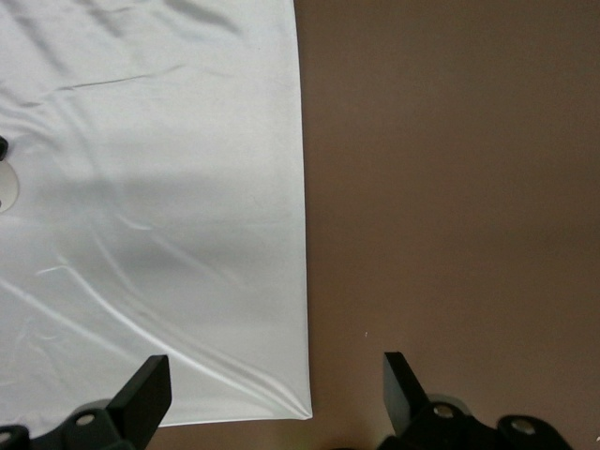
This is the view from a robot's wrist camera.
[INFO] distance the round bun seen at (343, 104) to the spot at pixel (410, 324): can't see any round bun
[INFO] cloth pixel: (141, 234)
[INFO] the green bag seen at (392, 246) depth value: can't see any green bag
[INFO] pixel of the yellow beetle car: not in view
